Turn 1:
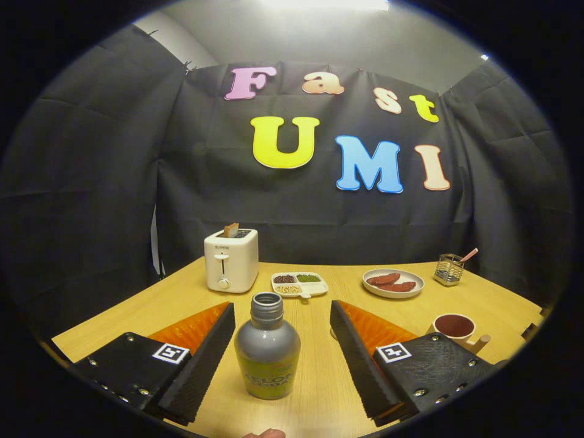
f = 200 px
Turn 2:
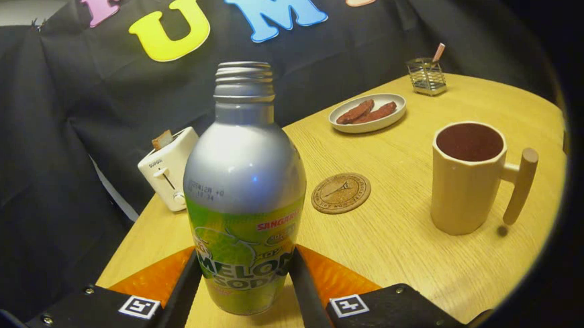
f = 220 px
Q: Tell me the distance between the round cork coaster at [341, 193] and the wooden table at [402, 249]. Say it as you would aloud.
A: Six inches
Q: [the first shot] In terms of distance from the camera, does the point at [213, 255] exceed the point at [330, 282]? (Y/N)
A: N
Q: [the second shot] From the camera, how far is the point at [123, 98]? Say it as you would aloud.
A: Twenty-three inches
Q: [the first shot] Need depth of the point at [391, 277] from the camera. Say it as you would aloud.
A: Twenty inches
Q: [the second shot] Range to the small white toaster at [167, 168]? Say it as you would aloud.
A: Sixteen inches
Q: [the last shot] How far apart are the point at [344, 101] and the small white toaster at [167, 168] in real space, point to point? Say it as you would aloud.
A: Twenty-six inches
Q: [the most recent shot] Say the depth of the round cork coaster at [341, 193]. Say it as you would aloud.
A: Thirteen inches
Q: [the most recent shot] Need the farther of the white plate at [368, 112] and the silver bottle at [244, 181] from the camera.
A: The white plate
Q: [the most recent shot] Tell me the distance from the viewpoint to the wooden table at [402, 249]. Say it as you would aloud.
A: Eight inches
